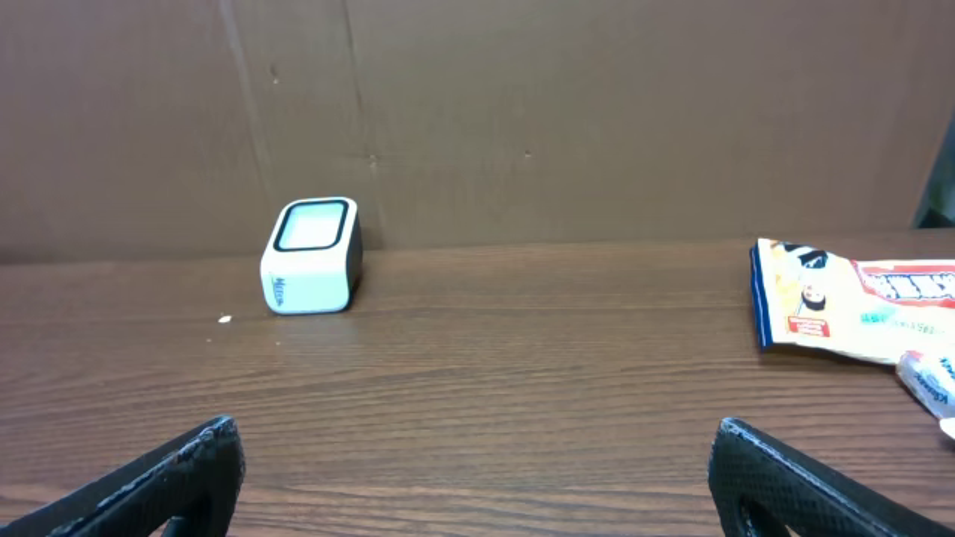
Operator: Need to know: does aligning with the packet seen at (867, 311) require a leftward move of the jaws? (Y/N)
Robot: N.
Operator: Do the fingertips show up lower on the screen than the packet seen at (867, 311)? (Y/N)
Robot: Y.
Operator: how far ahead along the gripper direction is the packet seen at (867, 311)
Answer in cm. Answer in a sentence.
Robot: That'd be 25.7 cm.
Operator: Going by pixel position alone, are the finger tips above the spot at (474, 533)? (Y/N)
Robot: Y.
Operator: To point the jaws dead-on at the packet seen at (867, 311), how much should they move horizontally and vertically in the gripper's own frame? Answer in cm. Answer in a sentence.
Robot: Move the gripper 30.7 cm to the right and 11.6 cm down.
